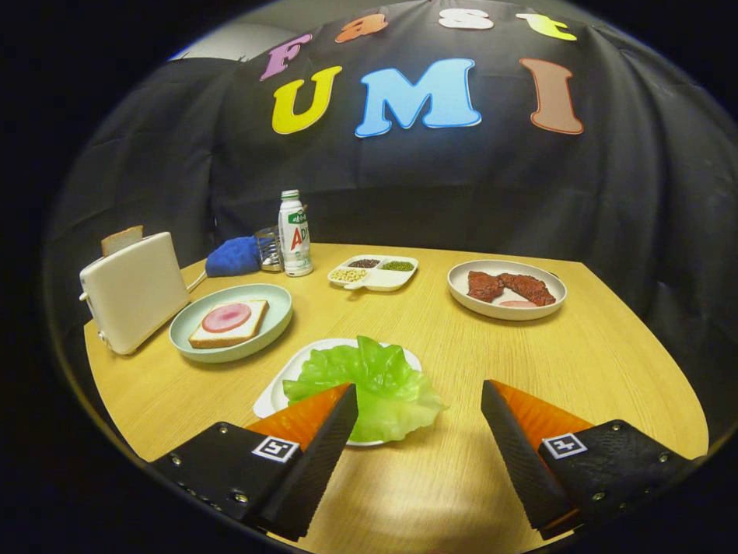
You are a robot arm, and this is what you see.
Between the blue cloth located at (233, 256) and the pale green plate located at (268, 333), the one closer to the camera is the pale green plate.
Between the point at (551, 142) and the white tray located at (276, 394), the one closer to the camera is the white tray located at (276, 394).
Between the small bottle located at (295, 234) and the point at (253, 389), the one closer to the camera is the point at (253, 389).
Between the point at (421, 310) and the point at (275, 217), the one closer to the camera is the point at (421, 310).
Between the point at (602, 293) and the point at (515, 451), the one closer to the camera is the point at (515, 451).
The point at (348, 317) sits 38.0cm from the camera.
